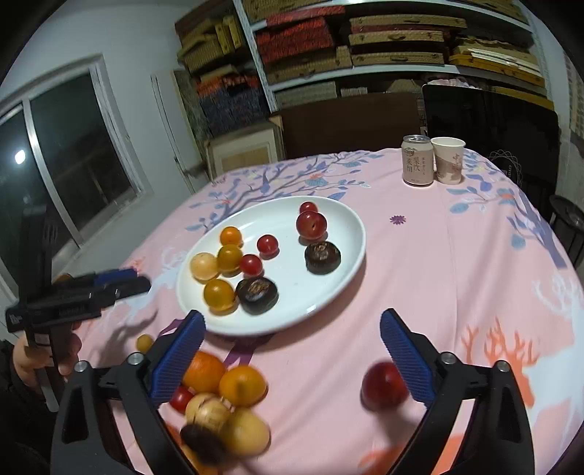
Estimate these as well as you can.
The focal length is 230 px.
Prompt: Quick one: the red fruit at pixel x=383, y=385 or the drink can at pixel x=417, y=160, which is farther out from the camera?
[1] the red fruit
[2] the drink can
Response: [2] the drink can

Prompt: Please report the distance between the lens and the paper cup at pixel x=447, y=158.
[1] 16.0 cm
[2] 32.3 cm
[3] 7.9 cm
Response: [2] 32.3 cm

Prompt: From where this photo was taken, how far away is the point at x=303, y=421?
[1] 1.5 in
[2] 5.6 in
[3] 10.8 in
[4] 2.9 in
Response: [2] 5.6 in

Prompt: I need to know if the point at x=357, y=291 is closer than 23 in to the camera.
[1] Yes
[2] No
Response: [1] Yes

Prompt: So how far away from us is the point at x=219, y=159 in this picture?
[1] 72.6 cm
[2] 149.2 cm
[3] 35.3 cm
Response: [2] 149.2 cm

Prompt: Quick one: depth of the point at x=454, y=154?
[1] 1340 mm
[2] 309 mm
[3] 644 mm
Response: [2] 309 mm

